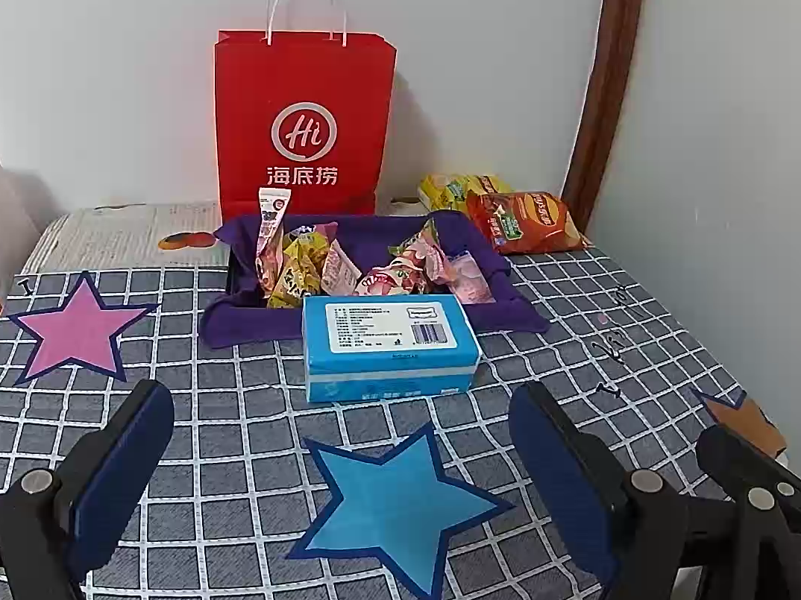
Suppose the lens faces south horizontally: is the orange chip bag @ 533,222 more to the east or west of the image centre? West
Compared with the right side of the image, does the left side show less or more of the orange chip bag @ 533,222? Less
